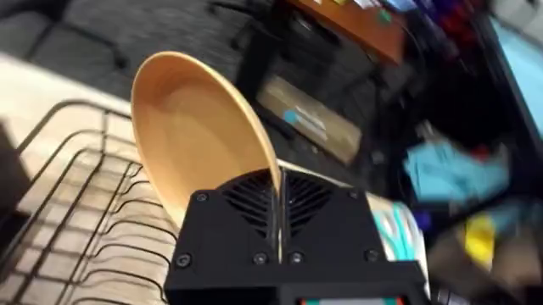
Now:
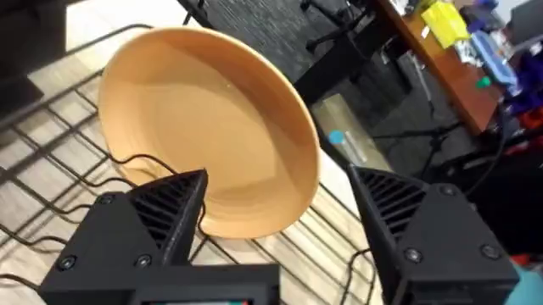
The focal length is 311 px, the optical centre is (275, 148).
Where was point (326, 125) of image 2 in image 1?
[277, 110]
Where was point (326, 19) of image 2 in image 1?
[238, 12]
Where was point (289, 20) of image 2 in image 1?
[204, 29]
